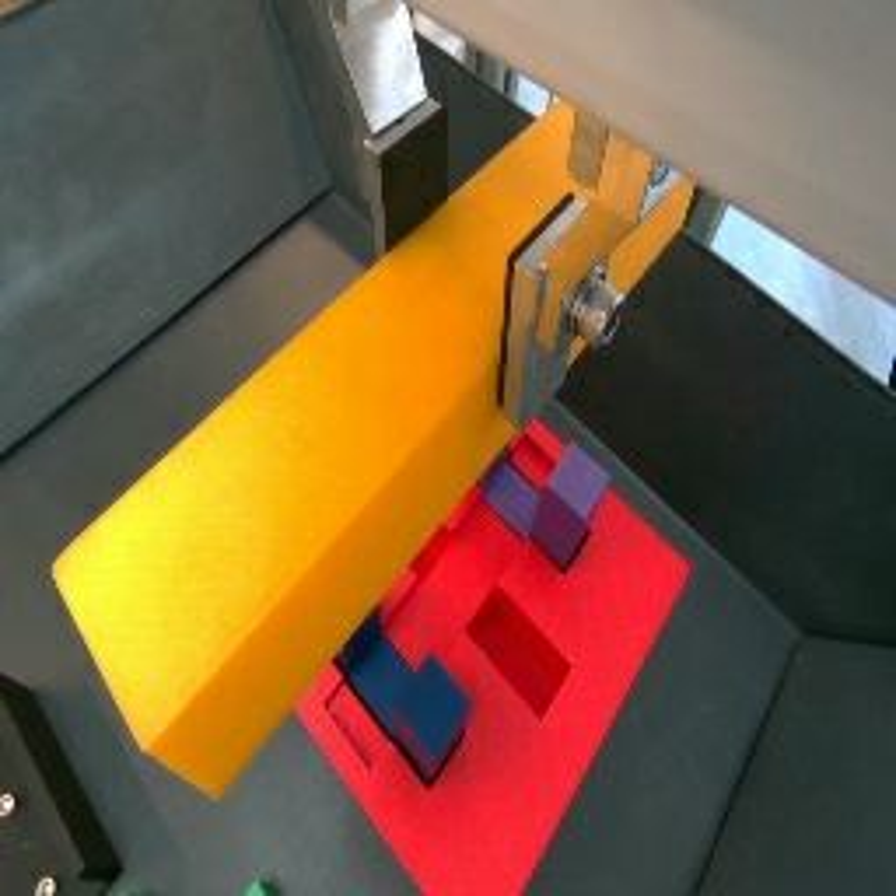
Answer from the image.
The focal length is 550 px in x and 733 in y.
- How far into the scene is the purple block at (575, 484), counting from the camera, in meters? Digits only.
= 0.335
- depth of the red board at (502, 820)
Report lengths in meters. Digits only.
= 0.309
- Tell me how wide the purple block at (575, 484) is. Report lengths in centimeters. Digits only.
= 2.8
